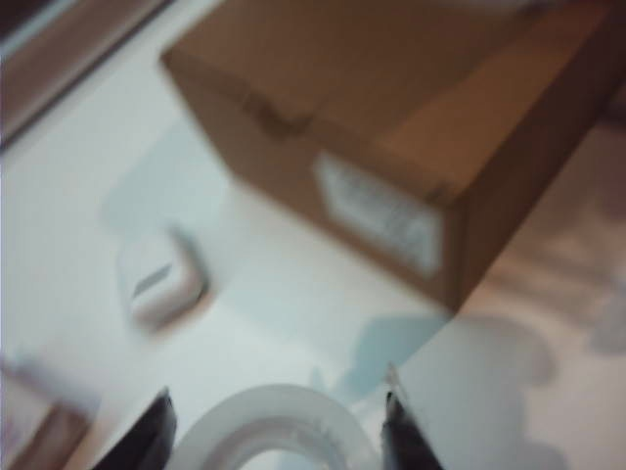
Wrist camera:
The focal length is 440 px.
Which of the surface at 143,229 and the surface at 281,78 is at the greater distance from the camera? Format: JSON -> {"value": "surface at 143,229"}
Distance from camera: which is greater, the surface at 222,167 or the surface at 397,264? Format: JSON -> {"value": "surface at 222,167"}
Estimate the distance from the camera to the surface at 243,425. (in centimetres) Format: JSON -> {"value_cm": 9}
